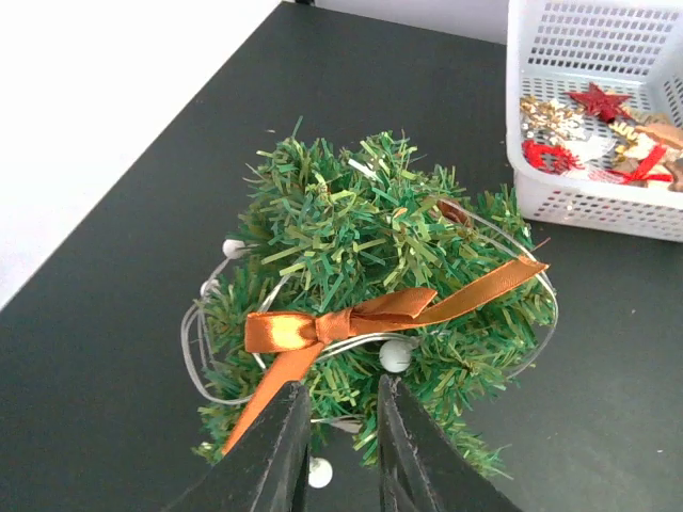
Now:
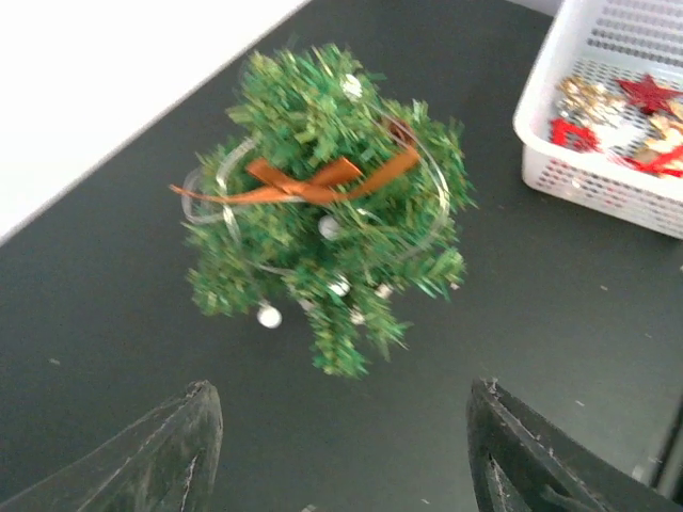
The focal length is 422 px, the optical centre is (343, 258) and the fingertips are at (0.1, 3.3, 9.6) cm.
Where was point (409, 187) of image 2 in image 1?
[508, 295]
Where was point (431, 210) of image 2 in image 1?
[538, 315]
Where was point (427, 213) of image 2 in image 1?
[533, 320]
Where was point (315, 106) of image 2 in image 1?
[405, 230]
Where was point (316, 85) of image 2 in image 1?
[394, 199]
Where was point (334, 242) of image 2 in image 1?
[403, 374]
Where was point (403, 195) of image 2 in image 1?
[498, 304]
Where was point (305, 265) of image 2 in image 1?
[370, 410]
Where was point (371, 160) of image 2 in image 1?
[455, 271]
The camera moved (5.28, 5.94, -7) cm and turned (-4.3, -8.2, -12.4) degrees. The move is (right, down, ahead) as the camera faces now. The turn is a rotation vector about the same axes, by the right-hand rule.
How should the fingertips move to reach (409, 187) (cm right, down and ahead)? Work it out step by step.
In image 1: (508, 295)
Lens distortion: small
Without the rotation = (508, 295) rotated by (4.3, 8.2, 12.4) degrees = (571, 308)
Disparity in x = 571 - 409 = 162 px
Pixels from centre = 571 - 343 = 228 px
Depth = (focal length · move right - pixels from centre · move ahead) / disparity = (422 · 5.28 - 228 · (-7)) / 162 = (2228.16 - (-1596)) / 162 = 3824.16 / 162 = 23.6 cm
Right of the camera = (x - centre x) · depth / focal length = (409 - 343) · 23.6 / 422 = 3.7 cm
Down from the camera = (y - centre y) · depth / focal length = (187 - 258) · 23.6 / 422 = -4.0 cm
Offset = (right, down, depth) - fingertips = (3.7, -4.0, 23.6) - (0.1, 3.3, 9.6) = (3.6, -7.3, 14.0) cm
Between the fingers? no
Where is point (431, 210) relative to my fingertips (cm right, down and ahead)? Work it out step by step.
In image 1: (538, 315)
Lens distortion: small
Without the rotation = (538, 315) rotated by (4.3, 8.2, 12.4) degrees = (599, 336)
Disparity in x = 599 - 431 = 168 px
Pixels from centre = 599 - 343 = 256 px
Depth = (focal length · move right - pixels from centre · move ahead) / disparity = (422 · 5.28 - 256 · (-7)) / 168 = (2228.16 - (-1792)) / 168 = 4020.16 / 168 = 23.9 cm
Right of the camera = (x - centre x) · depth / focal length = (431 - 343) · 23.9 / 422 = 5.0 cm
Down from the camera = (y - centre y) · depth / focal length = (210 - 258) · 23.9 / 422 = -2.7 cm
Offset = (right, down, depth) - fingertips = (5.0, -2.7, 23.9) - (0.1, 3.3, 9.6) = (4.9, -6.0, 14.3) cm
Between the fingers? no
